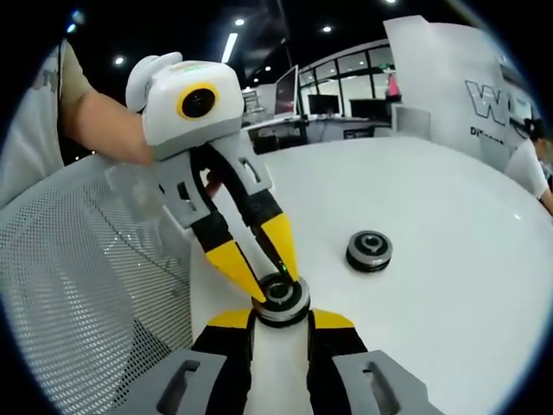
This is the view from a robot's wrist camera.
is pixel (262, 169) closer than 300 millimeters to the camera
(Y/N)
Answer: Y
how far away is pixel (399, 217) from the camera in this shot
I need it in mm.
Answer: 201 millimeters
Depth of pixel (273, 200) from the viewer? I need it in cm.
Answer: 12.8 centimeters
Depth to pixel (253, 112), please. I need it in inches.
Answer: 151.2 inches
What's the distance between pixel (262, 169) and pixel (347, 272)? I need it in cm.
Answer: 11.2 centimeters
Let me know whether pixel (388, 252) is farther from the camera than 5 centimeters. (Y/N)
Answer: Y
